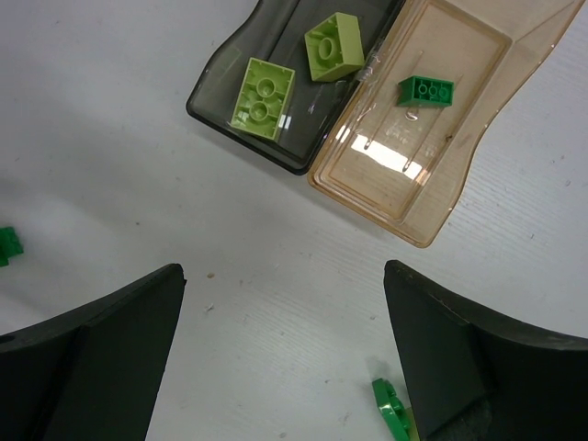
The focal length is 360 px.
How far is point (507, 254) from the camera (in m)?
0.264
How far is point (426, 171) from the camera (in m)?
0.262
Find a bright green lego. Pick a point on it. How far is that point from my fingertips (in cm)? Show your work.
Where the fingertips would meet: at (283, 270), depth: about 14.9 cm
Bright green lego: at (333, 43), depth: about 22.7 cm
Forward = object depth - fingertip depth = 22.7 - 14.9 = 7.8 cm
Right of the fingertips: about 2.9 cm
Down from the fingertips: about -13.2 cm
Straight-line distance = sqrt(forward^2 + right^2 + down^2) = sqrt(7.8^2 + 2.9^2 + (-13.2)^2) = 15.6 cm
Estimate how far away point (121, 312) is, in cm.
9.7
